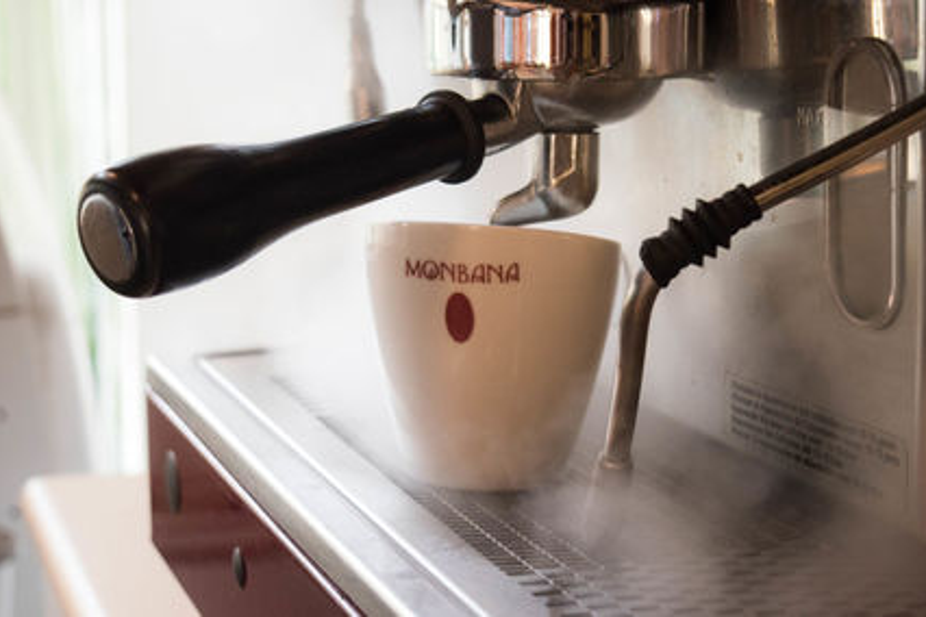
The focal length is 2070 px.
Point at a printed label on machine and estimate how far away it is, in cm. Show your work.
Position in the image: (820, 444)
Opposite edges: (731, 403), (907, 483)
Size in the image = √((907 − 731)² + (483 − 403)²) = 193 px
Actual size ≈ 6.4 cm
Depth = focal length × actual size / size in the image = 2070 × 6.4 / 193 = 68.6 cm
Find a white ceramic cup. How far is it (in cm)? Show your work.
Position in the image: (487, 346)
Opposite edges: (485, 227), (492, 489)
Size in the image = √((492 − 485)² + (489 − 227)²) = 262 px
Actual size ≈ 8.6 cm
Depth = focal length × actual size / size in the image = 2070 × 8.6 / 262 = 67.9 cm
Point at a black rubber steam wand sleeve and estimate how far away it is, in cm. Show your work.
Position in the image: (698, 233)
Opposite edges: (646, 268), (753, 196)
Size in the image = √((753 − 646)² + (268 − 196)²) = 129 px
Actual size ≈ 3.9 cm
Depth = focal length × actual size / size in the image = 2070 × 3.9 / 129 = 62.6 cm
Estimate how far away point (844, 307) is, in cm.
65.3
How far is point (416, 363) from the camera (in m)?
0.684
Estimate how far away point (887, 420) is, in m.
0.639
